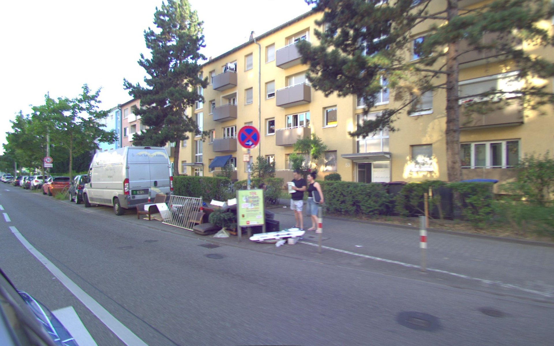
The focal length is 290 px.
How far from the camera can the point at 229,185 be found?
566 inches

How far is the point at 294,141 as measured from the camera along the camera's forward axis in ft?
62.4

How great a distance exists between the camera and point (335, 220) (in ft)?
30.9

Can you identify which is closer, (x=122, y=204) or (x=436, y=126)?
(x=122, y=204)

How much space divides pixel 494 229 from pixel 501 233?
213 millimetres

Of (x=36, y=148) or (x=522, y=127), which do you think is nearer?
(x=522, y=127)

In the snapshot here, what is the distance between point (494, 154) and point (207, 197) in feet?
44.4

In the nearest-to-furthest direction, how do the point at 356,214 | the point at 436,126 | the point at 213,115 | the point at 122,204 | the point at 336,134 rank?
the point at 356,214
the point at 122,204
the point at 436,126
the point at 336,134
the point at 213,115

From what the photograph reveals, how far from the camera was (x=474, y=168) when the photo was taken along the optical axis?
12088mm

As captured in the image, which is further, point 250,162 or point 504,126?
point 250,162

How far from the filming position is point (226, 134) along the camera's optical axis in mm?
26080

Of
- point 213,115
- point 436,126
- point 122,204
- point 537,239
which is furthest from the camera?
point 213,115

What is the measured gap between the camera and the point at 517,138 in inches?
471

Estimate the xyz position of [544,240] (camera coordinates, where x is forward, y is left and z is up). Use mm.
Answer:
(6084, -5739, -1405)

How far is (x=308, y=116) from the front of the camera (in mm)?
19344

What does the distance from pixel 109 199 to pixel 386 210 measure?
1068cm

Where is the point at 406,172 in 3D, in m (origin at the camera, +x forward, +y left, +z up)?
(14.87, -6.91, -0.03)

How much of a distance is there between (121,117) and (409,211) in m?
47.3

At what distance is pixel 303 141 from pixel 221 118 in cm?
1021

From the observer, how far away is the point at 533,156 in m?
11.5

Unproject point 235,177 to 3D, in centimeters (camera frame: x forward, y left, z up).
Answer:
(2453, 316, -45)

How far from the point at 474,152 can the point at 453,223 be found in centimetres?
713

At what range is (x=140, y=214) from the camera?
34.3 feet
